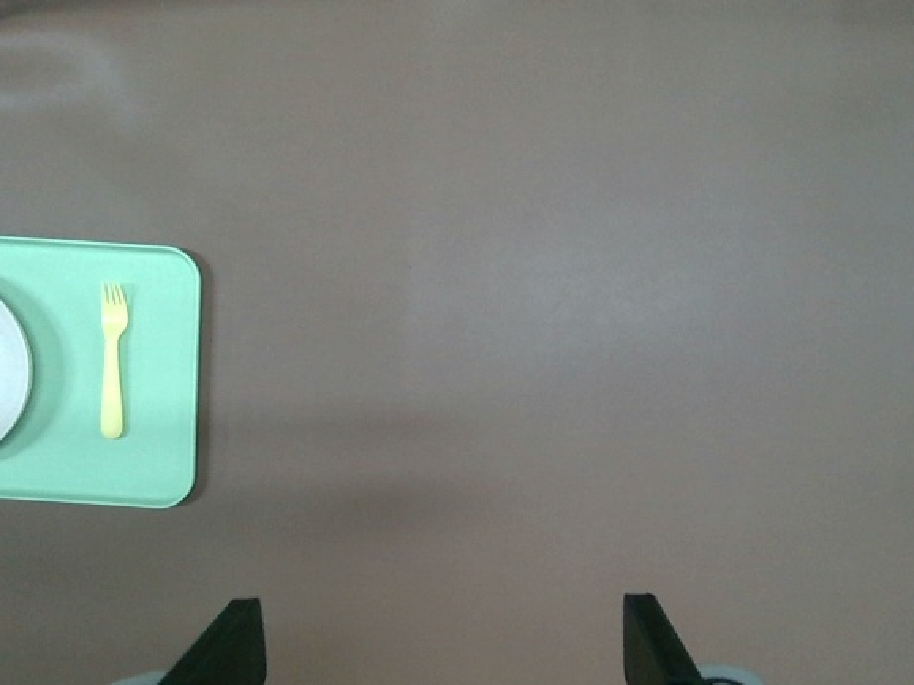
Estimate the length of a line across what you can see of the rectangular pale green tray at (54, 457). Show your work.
Real size ≈ 26.6 cm
Edges: (80, 501), (89, 242)
Size in pixels = √((89 - 80)² + (501 - 242)²) = 259 px
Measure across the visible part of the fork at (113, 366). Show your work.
Real size ≈ 15.8 cm
Edges: (112, 439), (115, 284)
Size in pixels = √((115 - 112)² + (439 - 284)²) = 155 px
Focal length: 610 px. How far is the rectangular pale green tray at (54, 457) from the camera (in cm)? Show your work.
Distance = focal length × real size / size in pixels = 610 × 26.6 / 259 = 62.6 cm
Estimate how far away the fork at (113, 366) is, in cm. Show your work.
Distance = focal length × real size / size in pixels = 610 × 15.8 / 155 = 62.2 cm
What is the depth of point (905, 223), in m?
0.610
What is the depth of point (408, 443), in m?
0.627
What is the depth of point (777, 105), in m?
0.603
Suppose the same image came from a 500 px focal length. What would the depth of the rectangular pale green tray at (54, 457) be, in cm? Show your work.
Distance = focal length × real size / size in pixels = 500 × 26.6 / 259 = 51.4 cm
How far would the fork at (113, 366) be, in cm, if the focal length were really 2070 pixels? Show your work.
Distance = focal length × real size / size in pixels = 2070 × 15.8 / 155 = 211.0 cm
